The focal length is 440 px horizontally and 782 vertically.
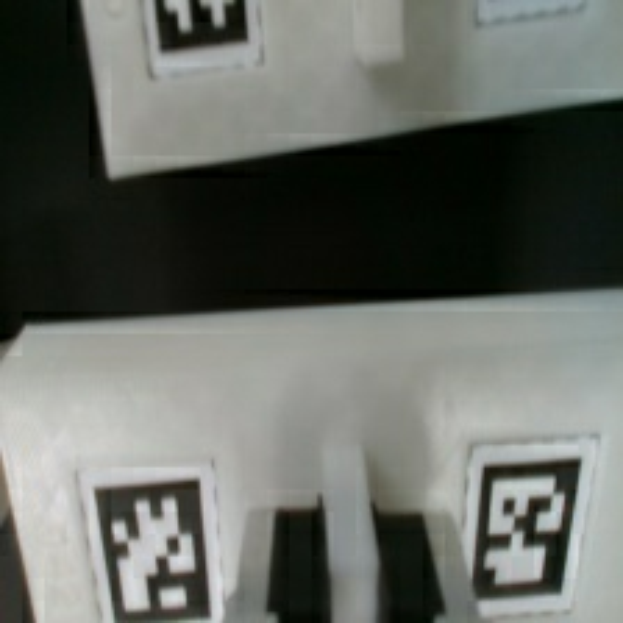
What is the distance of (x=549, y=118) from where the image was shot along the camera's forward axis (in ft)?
0.39

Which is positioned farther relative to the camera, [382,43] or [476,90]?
[476,90]

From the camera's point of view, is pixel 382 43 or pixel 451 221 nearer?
pixel 382 43

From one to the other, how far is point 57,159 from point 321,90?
0.07 meters

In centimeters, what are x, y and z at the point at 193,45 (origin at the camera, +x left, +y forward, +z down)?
(2.8, 10.0, -3.3)

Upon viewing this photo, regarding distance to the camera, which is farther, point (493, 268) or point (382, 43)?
point (493, 268)

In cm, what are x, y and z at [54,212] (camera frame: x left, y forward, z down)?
(6.9, 11.7, -1.4)

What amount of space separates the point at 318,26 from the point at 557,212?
0.07 metres

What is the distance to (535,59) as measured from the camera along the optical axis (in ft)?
0.35

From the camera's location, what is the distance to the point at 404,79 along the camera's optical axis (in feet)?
0.34

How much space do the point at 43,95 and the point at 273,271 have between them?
0.206 ft

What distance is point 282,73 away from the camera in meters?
0.10

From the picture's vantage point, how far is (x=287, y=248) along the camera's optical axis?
0.12 metres

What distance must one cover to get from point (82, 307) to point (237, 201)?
0.155ft

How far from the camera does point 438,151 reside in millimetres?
118

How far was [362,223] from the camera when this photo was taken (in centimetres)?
12.2

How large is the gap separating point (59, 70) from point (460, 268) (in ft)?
0.36

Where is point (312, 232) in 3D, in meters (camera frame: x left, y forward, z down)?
(0.001, 0.121, -0.012)

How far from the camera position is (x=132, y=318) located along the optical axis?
0.12 meters

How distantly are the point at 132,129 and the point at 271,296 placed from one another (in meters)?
0.04

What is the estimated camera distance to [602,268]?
126 millimetres
